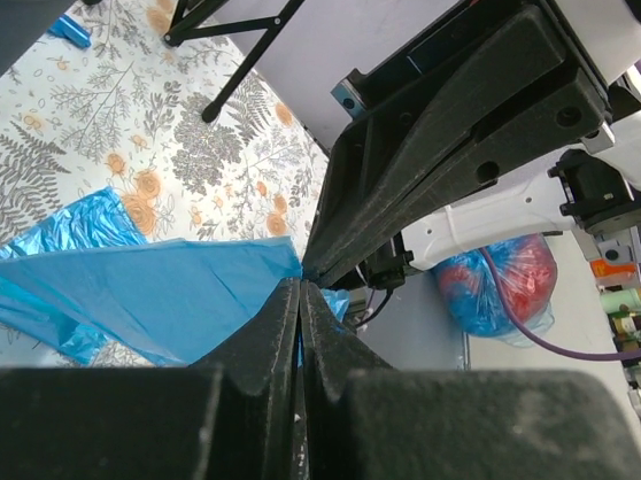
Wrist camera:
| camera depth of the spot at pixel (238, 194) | 58.2 centimeters |
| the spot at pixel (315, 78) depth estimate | 77.4 centimeters |
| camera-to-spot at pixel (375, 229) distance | 17.6 centimeters |
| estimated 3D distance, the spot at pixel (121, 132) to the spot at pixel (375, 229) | 38.1 centimeters |
